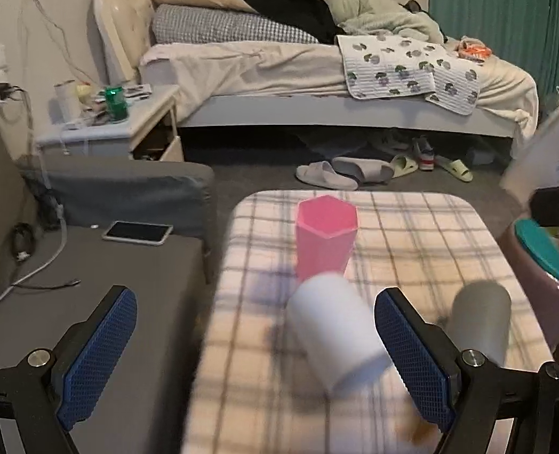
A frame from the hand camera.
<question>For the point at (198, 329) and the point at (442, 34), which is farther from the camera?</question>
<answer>the point at (442, 34)</answer>
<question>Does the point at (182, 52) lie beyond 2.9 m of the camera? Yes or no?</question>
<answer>no</answer>
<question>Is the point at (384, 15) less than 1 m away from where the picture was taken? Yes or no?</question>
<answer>no</answer>
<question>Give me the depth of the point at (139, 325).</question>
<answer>approximately 0.5 m</answer>
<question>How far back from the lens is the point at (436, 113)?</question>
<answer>approximately 1.3 m</answer>
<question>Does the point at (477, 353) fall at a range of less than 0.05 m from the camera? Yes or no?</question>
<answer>no</answer>
